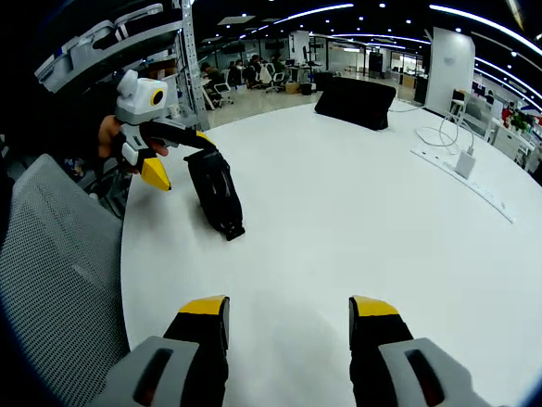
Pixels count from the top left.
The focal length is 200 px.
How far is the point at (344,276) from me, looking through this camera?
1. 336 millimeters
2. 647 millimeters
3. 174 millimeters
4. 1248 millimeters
3
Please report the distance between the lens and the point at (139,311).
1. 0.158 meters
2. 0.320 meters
1
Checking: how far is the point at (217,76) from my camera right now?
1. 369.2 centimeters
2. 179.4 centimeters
1
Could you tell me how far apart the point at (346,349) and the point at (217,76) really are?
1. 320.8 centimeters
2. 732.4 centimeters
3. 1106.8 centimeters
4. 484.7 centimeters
4
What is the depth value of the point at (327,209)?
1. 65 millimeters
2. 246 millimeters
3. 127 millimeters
2
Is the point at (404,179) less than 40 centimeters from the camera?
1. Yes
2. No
1
